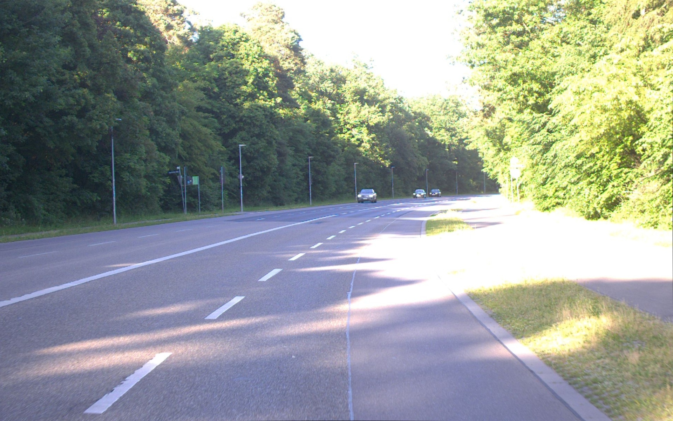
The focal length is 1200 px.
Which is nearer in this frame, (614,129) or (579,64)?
(614,129)

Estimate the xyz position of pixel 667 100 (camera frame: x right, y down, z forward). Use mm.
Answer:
(10412, -3295, 37559)

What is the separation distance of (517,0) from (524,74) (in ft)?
16.6

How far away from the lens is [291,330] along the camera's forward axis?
1304 centimetres

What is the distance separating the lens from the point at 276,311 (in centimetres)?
1515

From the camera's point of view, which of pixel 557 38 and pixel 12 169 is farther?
pixel 557 38

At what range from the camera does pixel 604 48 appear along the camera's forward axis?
163 feet

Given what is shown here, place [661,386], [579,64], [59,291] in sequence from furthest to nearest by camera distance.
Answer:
[579,64] > [59,291] > [661,386]

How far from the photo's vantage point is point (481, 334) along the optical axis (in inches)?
512

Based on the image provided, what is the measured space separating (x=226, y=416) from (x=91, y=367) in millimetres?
2557

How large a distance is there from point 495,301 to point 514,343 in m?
4.30

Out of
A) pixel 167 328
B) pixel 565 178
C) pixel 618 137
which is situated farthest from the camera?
pixel 565 178

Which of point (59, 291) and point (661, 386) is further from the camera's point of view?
point (59, 291)

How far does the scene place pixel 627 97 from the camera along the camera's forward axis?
40.0 meters

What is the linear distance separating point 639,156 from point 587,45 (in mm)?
8621

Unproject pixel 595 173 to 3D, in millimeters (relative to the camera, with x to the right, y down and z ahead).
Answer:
(10366, -1285, 47665)

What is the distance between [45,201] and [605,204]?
24.4 metres

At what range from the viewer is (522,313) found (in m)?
14.8

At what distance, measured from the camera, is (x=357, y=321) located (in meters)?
13.9

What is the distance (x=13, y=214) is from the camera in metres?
51.7

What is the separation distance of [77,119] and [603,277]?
117 ft

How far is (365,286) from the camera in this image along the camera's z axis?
18887mm

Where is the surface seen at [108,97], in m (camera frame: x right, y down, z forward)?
(-10.24, -4.91, 54.49)
